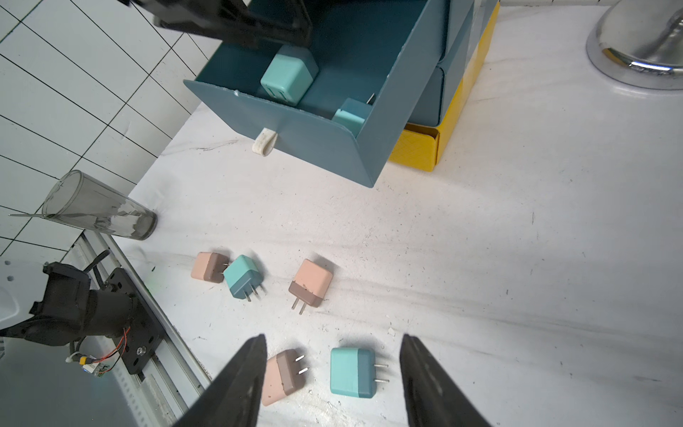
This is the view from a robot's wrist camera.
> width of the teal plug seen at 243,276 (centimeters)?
Looks like 6.0 cm.
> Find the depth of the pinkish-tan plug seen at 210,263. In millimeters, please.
Estimated at 372 mm.
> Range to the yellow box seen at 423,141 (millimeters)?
Somewhere near 288 mm.
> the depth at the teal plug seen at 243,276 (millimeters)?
Somewhere near 342 mm.
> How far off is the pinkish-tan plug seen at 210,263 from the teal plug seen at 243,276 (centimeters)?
Looks like 7.0 cm.
